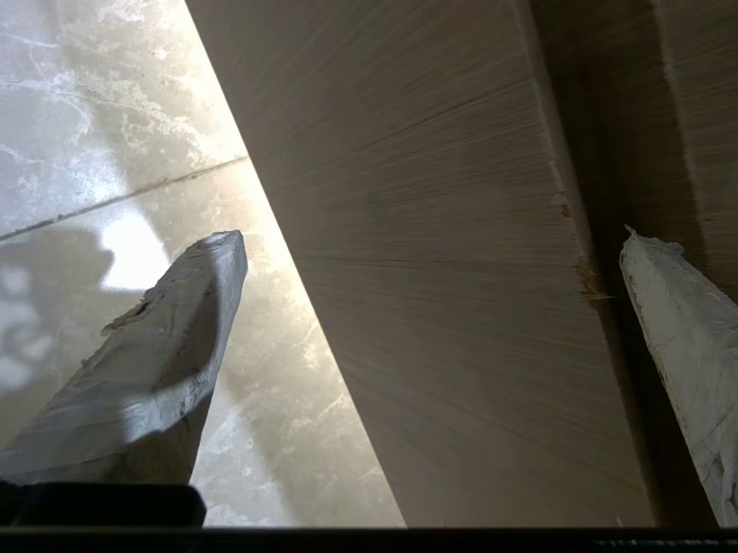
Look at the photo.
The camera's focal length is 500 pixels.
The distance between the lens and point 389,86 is 17 cm.
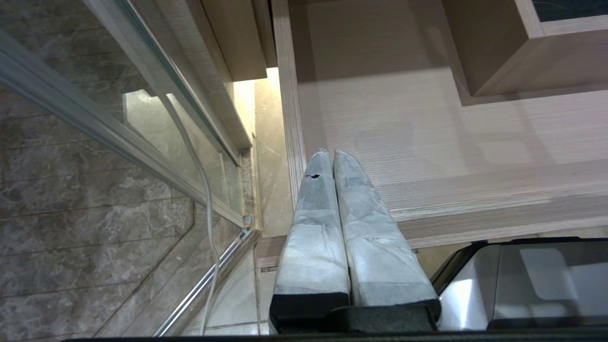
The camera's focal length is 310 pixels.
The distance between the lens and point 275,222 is 64 cm.
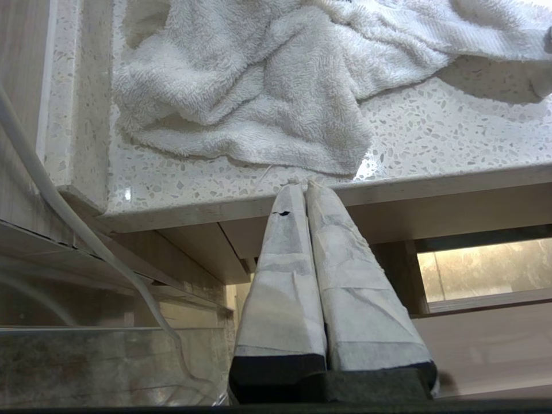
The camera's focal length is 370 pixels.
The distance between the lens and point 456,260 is 81 cm.
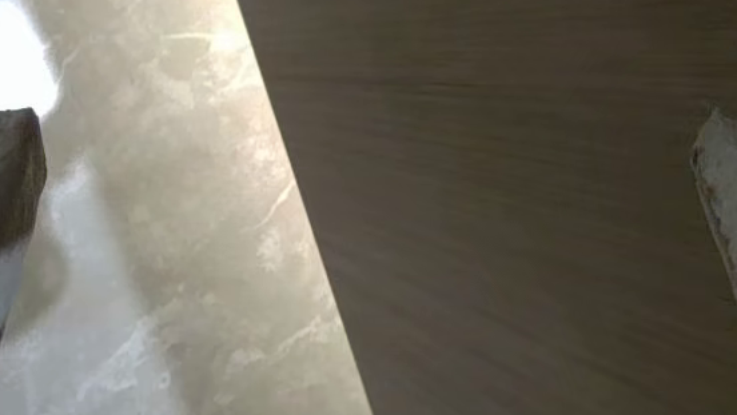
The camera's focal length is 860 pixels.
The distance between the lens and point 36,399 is 54 cm.
